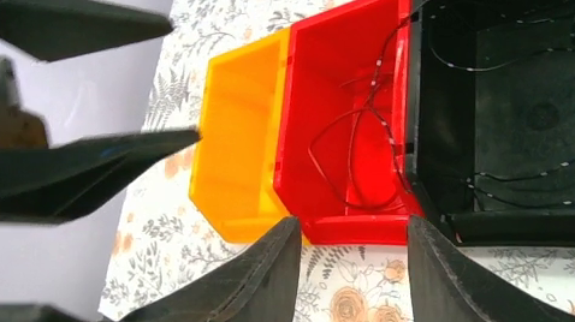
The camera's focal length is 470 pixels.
### If the gripper were to line up with the black open-topped plastic bin seen at x=523, y=145, would it shift left or right?
right

### Can you tell me the distance from the gripper's fingers to the red bin seen at x=339, y=168 in inches? Leave out the unit.
10.4

### How far should I advance the hand so its fingertips are level with the yellow bin seen at x=232, y=172 in inches? Leave out the unit.
8.5

### Left/right offset of the yellow bin seen at x=232, y=172 with respect to the end effector in inches? Leave out the unit. Positive means left.
4.9

